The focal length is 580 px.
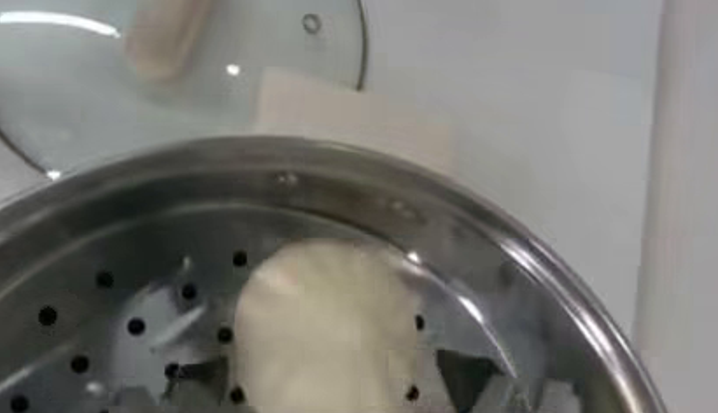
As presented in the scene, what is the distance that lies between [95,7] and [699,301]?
1.616 ft

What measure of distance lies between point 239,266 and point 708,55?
472 mm

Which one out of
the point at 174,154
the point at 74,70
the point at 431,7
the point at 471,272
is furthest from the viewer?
the point at 431,7

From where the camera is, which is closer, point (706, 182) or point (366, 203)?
point (366, 203)

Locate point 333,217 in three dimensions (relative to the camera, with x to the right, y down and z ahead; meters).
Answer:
(-0.012, 0.005, 0.258)

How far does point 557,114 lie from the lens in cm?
49.8

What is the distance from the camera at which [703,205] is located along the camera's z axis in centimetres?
48.1

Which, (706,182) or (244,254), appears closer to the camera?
(244,254)

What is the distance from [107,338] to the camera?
0.767ft

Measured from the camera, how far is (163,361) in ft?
0.785

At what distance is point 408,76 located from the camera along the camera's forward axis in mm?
460

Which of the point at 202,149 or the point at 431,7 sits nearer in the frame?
the point at 202,149

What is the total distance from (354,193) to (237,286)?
66 millimetres

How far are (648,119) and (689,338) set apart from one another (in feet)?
0.626

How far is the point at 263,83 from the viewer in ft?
1.303

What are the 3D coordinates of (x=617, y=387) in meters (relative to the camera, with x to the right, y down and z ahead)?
(0.106, 0.075, 0.243)

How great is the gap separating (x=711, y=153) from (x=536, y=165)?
0.463ft

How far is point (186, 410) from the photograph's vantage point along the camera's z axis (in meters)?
0.159

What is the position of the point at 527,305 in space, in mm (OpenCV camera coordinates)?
(72, 43, 254)

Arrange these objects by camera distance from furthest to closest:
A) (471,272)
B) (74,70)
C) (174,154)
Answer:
(74,70) → (471,272) → (174,154)

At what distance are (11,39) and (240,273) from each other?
0.255m

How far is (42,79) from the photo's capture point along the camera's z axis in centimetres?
36.8

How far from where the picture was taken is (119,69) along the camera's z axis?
0.386m
